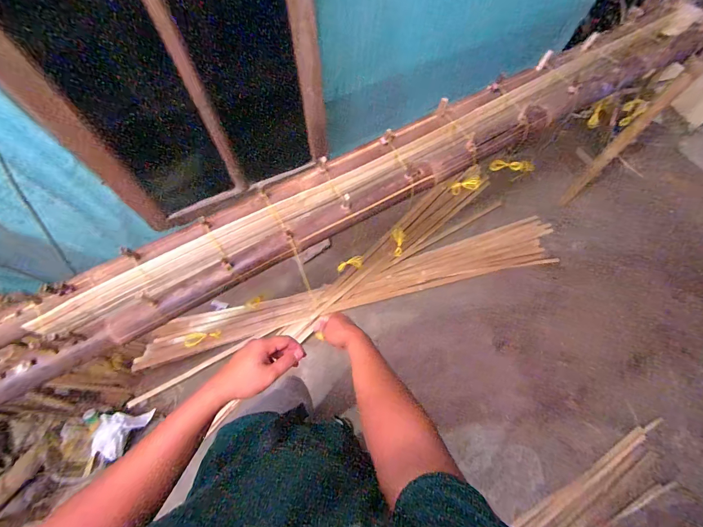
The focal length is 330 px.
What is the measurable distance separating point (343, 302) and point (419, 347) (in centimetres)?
46.7

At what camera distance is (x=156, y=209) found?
1021mm

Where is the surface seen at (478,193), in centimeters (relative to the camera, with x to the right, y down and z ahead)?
(69.0, -37.8, 176.6)

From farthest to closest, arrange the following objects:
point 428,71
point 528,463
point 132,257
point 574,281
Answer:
point 574,281 → point 528,463 → point 428,71 → point 132,257

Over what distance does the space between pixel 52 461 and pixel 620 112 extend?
2471mm

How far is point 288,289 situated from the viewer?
5.374 feet

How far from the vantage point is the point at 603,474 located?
1338mm

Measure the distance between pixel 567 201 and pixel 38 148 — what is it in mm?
2089

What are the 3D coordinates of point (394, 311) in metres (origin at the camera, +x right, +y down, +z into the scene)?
(0.216, 0.239, 1.634)

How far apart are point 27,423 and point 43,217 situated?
87.7cm

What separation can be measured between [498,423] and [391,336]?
0.614 m

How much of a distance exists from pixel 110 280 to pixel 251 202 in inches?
13.35

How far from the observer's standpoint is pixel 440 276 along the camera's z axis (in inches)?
64.31

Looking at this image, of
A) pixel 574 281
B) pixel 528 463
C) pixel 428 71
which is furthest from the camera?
pixel 574 281

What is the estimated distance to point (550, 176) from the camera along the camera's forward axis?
1.710 meters

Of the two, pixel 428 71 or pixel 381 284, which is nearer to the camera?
pixel 428 71

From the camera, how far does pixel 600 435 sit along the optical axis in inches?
56.30

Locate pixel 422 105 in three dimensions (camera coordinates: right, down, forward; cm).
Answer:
(25.8, -57.3, 117.6)

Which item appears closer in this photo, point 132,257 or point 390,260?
point 132,257

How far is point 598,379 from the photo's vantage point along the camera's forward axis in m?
1.510

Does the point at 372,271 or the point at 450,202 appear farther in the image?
the point at 450,202

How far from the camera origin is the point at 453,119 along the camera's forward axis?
0.874 meters

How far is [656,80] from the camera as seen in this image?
44.25 inches
